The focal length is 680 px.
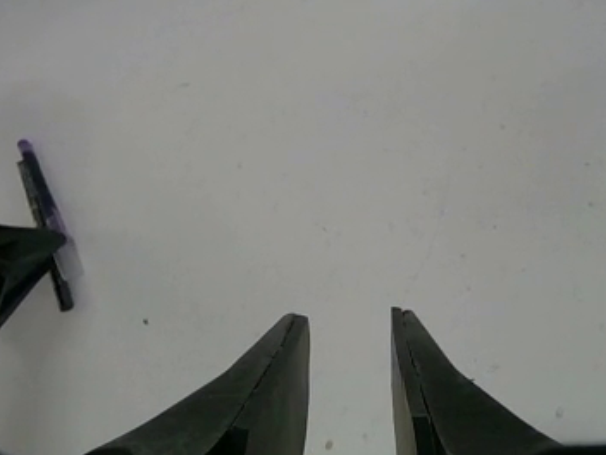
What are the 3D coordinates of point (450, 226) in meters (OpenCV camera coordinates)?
(0.071, 0.000, 0.323)

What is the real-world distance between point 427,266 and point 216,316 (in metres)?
0.152

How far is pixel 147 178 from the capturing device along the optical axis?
0.480m

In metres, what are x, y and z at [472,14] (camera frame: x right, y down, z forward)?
(0.083, -0.104, 0.326)

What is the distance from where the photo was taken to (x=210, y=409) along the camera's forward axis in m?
0.093

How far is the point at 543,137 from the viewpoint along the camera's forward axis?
0.297 metres

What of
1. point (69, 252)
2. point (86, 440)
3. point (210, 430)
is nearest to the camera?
point (210, 430)

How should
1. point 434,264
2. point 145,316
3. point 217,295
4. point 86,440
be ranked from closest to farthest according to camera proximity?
1. point 434,264
2. point 217,295
3. point 145,316
4. point 86,440

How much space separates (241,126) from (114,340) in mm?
180

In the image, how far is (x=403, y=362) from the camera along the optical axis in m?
0.110

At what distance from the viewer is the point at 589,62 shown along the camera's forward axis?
28.6cm

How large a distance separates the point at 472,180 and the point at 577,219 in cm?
5.5

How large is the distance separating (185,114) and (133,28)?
0.312ft

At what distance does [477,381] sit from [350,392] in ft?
0.242

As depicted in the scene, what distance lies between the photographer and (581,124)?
286 millimetres

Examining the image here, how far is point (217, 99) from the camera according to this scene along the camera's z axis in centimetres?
44.0

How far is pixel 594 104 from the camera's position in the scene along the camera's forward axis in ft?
0.927

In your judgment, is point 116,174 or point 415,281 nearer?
point 415,281

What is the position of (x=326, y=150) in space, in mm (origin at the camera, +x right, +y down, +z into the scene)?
(13, -42, 378)

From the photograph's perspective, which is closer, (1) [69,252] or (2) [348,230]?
(2) [348,230]

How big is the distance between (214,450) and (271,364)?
33 mm

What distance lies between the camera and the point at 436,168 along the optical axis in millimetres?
331

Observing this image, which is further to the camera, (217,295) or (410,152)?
(217,295)
